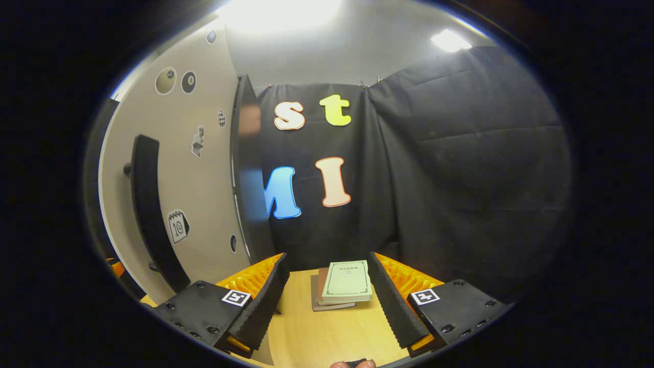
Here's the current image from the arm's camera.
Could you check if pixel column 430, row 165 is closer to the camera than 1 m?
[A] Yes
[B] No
A
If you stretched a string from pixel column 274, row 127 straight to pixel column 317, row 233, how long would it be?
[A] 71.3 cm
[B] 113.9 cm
A
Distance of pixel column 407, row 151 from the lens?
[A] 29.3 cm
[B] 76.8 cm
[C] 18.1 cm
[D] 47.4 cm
B
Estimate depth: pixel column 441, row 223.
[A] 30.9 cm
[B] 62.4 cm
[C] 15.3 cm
B
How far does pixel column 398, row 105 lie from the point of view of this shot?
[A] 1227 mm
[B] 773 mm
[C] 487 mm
B
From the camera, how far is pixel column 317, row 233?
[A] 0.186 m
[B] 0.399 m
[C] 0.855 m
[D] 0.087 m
C
